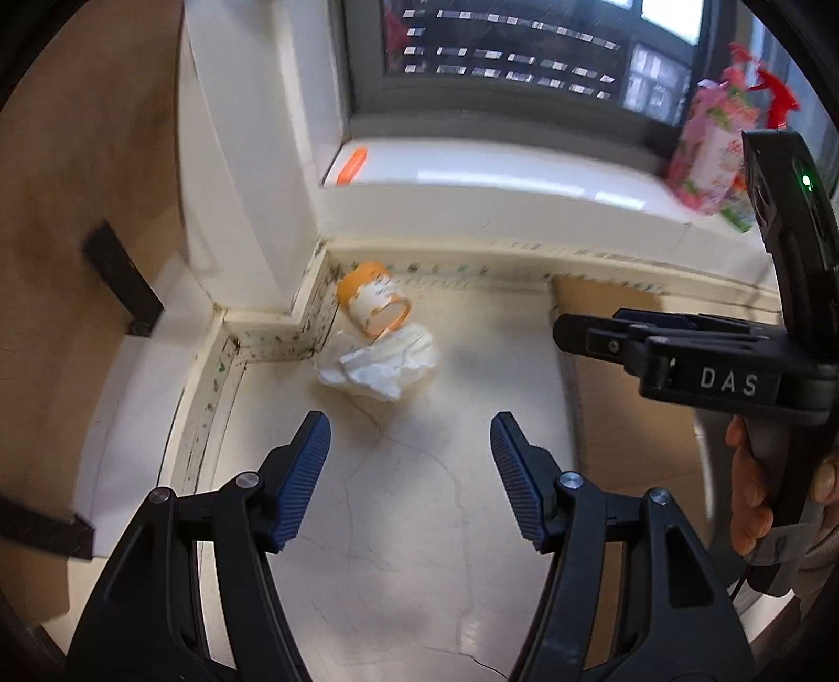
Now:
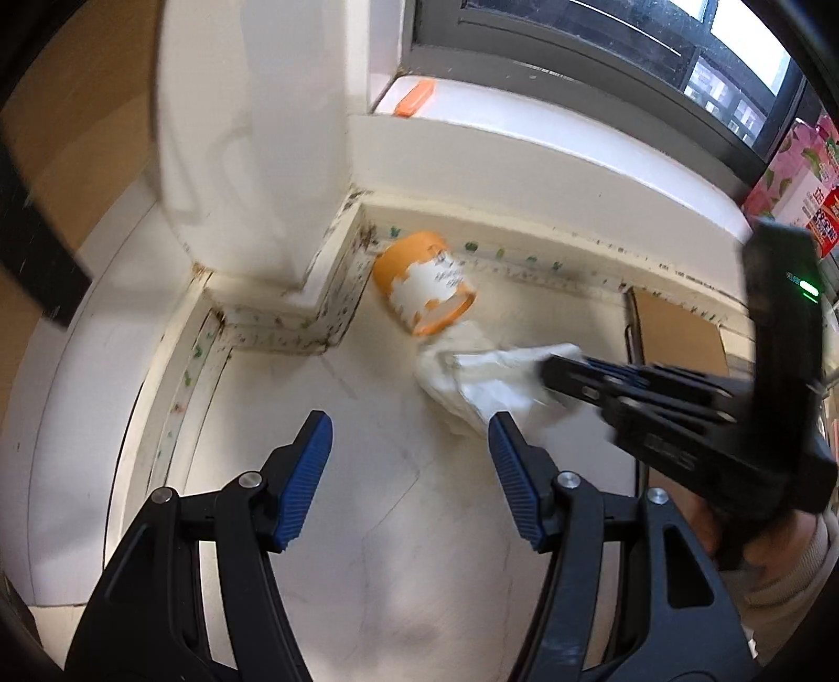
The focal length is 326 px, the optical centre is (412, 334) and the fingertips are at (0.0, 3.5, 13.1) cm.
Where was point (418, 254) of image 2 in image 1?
[363, 279]
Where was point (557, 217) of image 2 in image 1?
[478, 232]
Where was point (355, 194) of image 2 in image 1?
[322, 243]
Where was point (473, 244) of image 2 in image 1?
[413, 266]
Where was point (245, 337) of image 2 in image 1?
[255, 353]
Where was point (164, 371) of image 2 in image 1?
[199, 380]
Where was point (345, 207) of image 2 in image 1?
[316, 253]
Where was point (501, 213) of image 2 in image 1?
[431, 238]
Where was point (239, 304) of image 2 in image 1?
[248, 329]
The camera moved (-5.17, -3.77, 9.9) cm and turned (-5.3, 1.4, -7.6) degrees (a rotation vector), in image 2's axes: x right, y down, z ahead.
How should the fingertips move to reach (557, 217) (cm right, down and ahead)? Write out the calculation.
Same point in image 1: (478, 232)
Lens distortion: too large to triangulate
Depth ≈ 28.1 cm
Right of the camera ≈ 14.2 cm
Down from the camera ≈ -11.5 cm
Offset = (right, down, depth) − fingertips = (14.2, -11.5, 28.1) − (0.0, 3.5, 13.1) = (14.2, -15.0, 15.0) cm
Between the fingers? no
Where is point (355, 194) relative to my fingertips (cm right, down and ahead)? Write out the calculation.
Same point in image 1: (322, 243)
Lens distortion: small
With the camera's turn undone = (322, 243) rotated by (5.3, -1.4, 7.6) degrees = (326, 197)
Shift in x = 326 − 355 = -29 px
Pixels from centre = 326 − 412 = -86 px
Depth = (focal length × move right − pixels from centre × move ahead) ÷ shift = (326 × (-5.17) − (-86) × 9.9) ÷ (-29) = (-1685.42 − (-851.4)) ÷ (-29) = -834.02 ÷ (-29) = 28.8 cm
Right of the camera ≈ -5.4 cm
Down from the camera ≈ -13.5 cm
Offset = (right, down, depth) − fingertips = (-5.4, -13.5, 28.8) − (0.0, 3.5, 13.1) = (-5.4, -17.0, 15.7) cm
Between the fingers? no
